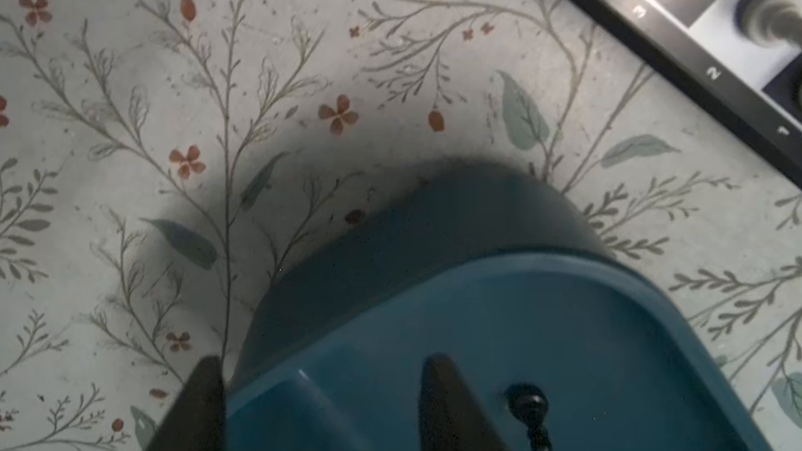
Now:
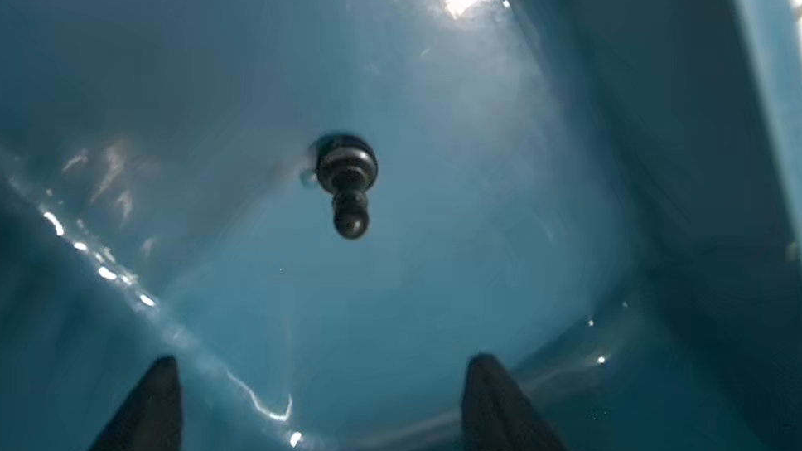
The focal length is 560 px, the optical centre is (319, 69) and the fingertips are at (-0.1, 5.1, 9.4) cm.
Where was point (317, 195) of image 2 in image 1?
[510, 419]
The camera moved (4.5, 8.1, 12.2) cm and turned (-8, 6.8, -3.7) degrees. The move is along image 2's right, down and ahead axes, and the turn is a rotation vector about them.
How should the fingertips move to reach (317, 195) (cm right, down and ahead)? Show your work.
In image 1: (510, 419)
Lens distortion: small, but non-square pixels can throw off triangulation
Depth: about 15.2 cm
Right of the camera: about -0.1 cm
Down from the camera: about 3.2 cm
Offset = (right, down, depth) - fingertips = (-0.1, 3.2, 15.2) - (-0.1, 5.1, 9.4) = (0.0, -1.9, 5.8) cm
Between the fingers? no
